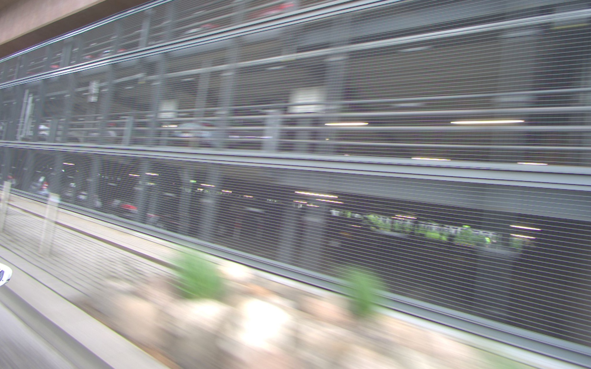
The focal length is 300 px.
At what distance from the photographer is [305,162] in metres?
5.13

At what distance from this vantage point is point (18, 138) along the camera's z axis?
1226 centimetres

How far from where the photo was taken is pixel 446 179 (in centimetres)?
397

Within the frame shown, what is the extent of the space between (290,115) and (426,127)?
99.2 inches

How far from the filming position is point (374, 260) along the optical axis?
477 inches

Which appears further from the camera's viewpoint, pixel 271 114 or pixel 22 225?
pixel 22 225

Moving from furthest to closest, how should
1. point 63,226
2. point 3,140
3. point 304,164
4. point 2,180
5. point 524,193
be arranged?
point 2,180 → point 3,140 → point 63,226 → point 304,164 → point 524,193

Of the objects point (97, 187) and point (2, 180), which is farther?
point (2, 180)

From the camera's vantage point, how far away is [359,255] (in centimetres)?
1337

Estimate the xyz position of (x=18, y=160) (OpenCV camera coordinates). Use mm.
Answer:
(-11040, -1210, 12046)

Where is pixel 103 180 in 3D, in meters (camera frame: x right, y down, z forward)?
(-5.43, -0.35, 8.55)

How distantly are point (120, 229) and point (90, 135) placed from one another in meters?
3.42

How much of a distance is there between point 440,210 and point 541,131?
1.50 meters

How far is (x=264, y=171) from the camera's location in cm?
559

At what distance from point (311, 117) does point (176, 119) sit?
12.4ft

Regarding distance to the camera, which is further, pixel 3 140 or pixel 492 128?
pixel 3 140

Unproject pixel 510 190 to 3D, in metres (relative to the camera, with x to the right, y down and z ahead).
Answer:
(2.77, -0.03, 3.93)

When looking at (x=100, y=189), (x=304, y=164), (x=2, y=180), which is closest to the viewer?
(x=304, y=164)

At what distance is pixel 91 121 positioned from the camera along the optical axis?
9445mm

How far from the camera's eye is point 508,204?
3.92 meters

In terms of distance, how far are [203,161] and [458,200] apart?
188 inches

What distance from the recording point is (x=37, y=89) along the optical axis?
11809 mm

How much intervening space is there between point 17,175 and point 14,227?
7.76 m
